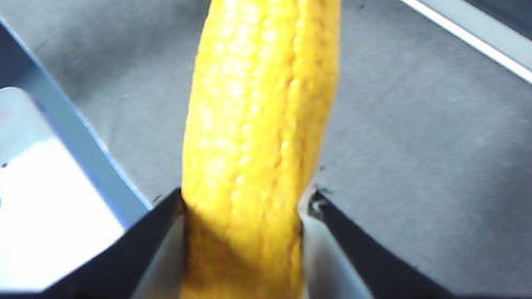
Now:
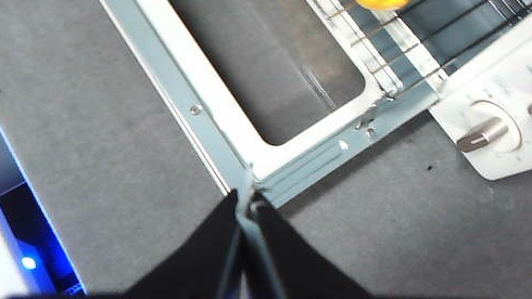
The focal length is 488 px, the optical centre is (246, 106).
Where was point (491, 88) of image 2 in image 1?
out of view
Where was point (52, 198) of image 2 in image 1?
hidden
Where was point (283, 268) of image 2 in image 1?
on the gripper
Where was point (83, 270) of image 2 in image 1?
out of view
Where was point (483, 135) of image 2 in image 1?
out of view
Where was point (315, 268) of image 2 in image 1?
on the gripper
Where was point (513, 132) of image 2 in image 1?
out of view
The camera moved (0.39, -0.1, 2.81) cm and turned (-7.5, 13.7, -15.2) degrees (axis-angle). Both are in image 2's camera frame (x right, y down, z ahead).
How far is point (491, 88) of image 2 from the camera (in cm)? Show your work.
In image 1: out of view, so can't triangulate
Estimated depth: about 28.5 cm
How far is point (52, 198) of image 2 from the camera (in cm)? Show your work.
In image 1: hidden, so can't triangulate
Estimated depth: about 34.3 cm
